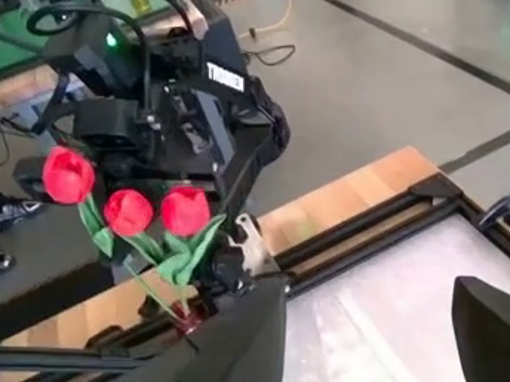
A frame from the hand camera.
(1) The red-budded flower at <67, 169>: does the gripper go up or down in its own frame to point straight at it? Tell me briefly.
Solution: Go down.
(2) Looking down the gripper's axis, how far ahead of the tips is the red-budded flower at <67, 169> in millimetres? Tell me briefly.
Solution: Something like 251mm.
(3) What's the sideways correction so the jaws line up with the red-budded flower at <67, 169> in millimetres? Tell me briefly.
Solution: For the red-budded flower at <67, 169>: 200mm left.
